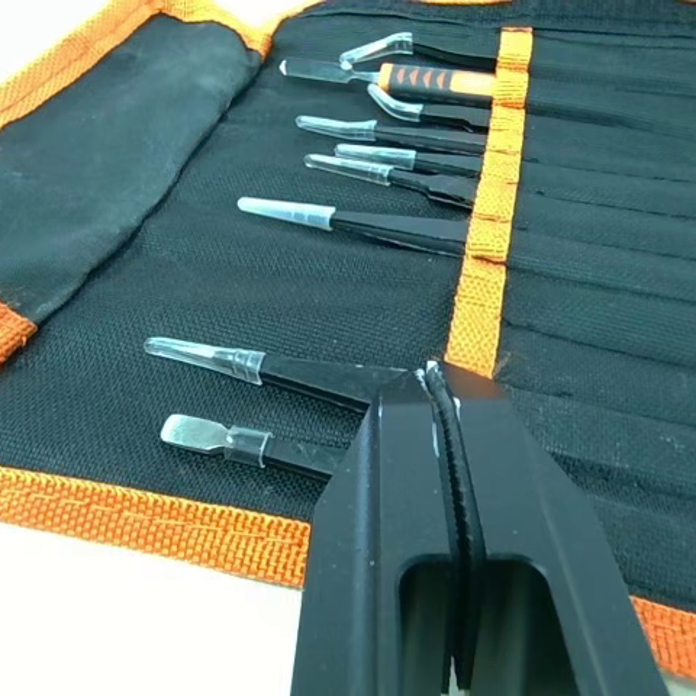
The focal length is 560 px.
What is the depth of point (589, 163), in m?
0.169
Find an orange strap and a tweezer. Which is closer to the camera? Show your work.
Orange strap: at (480, 289), depth ≈ 13.1 cm
Tweezer: at (445, 189), depth ≈ 15.7 cm
Comparison: 13.1 < 15.7
Closer: orange strap
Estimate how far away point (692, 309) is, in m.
0.129
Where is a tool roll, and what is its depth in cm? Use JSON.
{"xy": [80, 231], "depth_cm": 14.6}
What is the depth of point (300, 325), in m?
0.127
